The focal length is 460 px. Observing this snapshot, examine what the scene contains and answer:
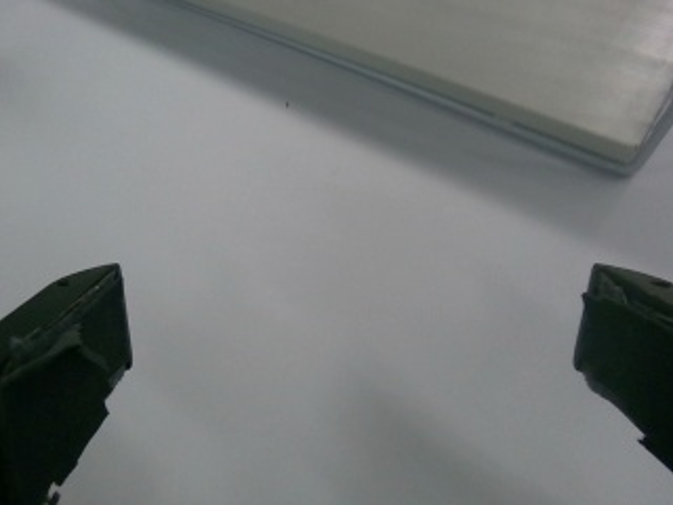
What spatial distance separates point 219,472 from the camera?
0.463ft

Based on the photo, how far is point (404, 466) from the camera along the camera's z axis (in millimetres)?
142

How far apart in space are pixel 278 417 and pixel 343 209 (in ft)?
0.300

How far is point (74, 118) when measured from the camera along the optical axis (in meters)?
0.242

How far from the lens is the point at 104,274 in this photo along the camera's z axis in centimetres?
8.1

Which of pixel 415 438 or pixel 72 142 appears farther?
pixel 72 142

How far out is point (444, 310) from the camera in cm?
17.2

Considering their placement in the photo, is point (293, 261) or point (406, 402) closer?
point (406, 402)

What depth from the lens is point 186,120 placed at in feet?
0.780

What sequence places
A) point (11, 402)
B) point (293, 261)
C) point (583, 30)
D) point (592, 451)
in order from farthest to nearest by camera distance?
1. point (583, 30)
2. point (293, 261)
3. point (592, 451)
4. point (11, 402)

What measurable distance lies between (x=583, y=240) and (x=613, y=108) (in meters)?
0.068

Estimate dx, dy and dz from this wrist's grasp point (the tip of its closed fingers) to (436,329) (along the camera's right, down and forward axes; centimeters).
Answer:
(3.4, 2.1, 5.5)

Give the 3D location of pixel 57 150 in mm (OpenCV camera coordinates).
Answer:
(-144, -53, 227)

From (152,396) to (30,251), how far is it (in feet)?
0.306

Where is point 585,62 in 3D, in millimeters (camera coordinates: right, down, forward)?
(122, -94, 230)

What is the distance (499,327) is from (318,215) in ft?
0.278

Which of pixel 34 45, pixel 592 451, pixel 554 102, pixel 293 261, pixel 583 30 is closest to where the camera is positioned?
pixel 592 451

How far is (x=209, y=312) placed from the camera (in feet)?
0.568

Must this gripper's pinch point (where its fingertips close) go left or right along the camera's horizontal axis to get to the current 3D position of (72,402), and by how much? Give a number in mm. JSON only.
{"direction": "left", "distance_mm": 43}

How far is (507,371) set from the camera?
0.520 feet

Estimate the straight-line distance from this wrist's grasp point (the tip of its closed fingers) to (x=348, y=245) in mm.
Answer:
78

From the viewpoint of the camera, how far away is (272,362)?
0.161 metres

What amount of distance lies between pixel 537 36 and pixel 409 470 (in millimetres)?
223

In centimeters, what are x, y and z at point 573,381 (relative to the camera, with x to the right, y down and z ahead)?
(7.8, 4.3, 15.6)

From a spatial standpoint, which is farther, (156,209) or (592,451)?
(156,209)

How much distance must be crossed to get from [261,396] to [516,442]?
83 mm

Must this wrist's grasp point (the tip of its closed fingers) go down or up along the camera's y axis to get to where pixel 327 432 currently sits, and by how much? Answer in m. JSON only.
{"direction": "down", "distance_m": 0.052}
